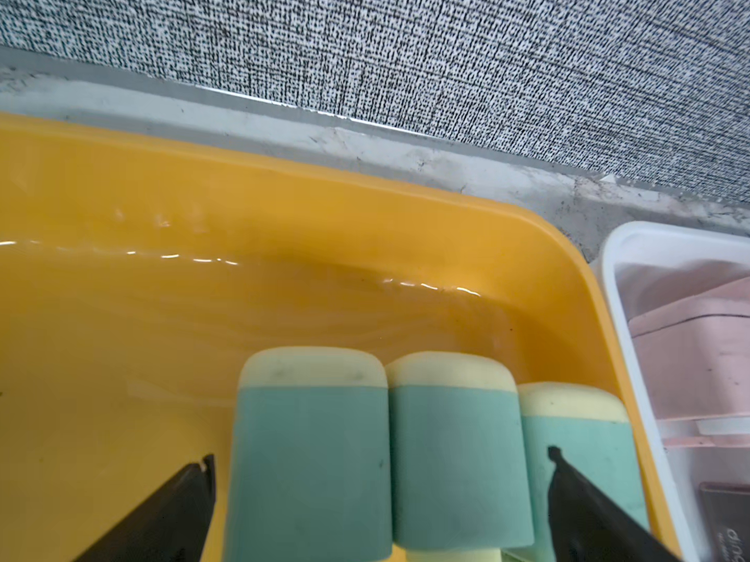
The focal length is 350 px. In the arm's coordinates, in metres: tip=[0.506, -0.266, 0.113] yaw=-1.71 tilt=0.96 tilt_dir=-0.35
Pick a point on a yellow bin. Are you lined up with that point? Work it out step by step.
Yellow bin: pixel (84, 268)
Going straight down, the gripper lands at: (357, 477)
Error right in the picture: about -0.131 m
Error up in the picture: about 0.091 m
Picture right, in the arm's axes = (cos(yaw), sin(yaw)) = (cos(-1.71), sin(-1.71)) = (-0.139, -0.990)
Picture up, in the arm's axes = (-sin(yaw), cos(yaw)) = (0.990, -0.139)
Move = error right * picture right + error up * picture up = -0.131 * (-0.139, -0.990) + 0.091 * (0.990, -0.139) = (0.108, 0.117) m
Target = tip + move = (0.506, -0.266) + (0.108, 0.117) = (0.614, -0.149) m
Distance to move = sqrt(0.108^2 + 0.117^2) = 0.159 m
Lined up (within 0.02 m)? 0.159 >= 0.02, so no
